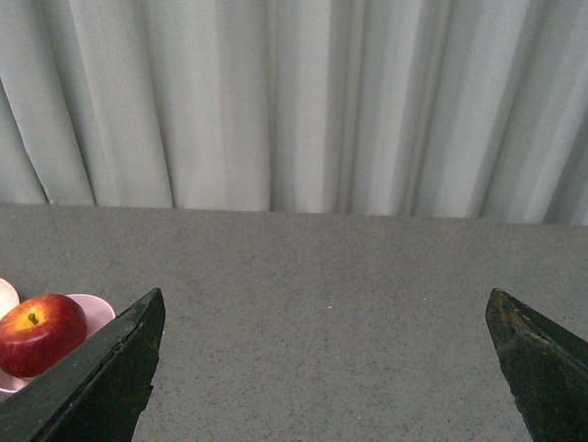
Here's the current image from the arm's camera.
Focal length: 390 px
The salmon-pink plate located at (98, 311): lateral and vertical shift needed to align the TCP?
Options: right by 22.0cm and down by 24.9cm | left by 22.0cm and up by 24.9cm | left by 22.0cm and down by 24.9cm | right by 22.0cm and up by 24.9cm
left by 22.0cm and down by 24.9cm
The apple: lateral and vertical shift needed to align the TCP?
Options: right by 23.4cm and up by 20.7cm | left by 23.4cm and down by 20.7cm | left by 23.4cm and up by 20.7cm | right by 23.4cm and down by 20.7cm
left by 23.4cm and down by 20.7cm
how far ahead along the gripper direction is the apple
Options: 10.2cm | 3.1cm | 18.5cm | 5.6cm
18.5cm
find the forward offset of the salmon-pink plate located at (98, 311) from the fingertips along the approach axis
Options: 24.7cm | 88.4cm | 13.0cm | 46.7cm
24.7cm
